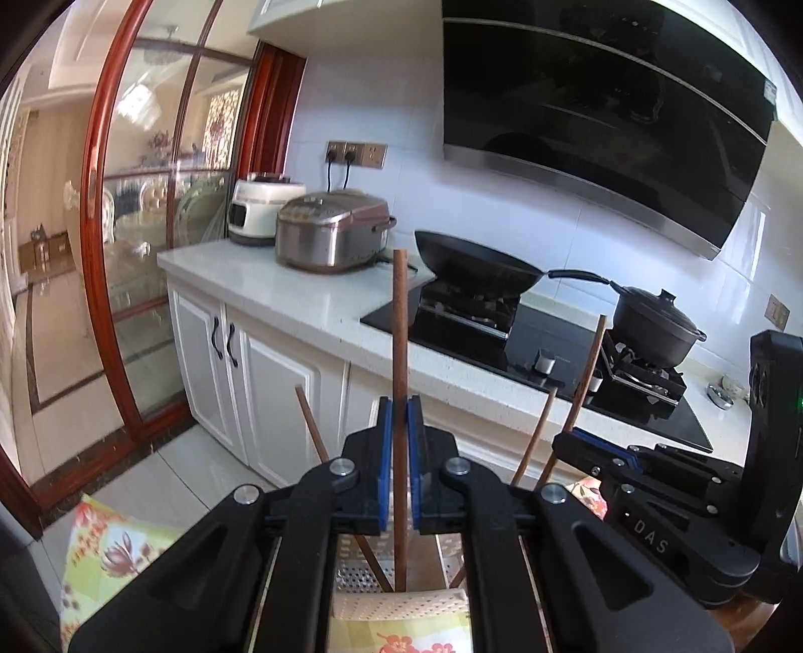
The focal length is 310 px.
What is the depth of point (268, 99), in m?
0.957
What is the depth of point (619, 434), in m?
0.385
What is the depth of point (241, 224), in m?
0.885
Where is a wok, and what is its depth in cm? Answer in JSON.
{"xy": [486, 273], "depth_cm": 55.5}
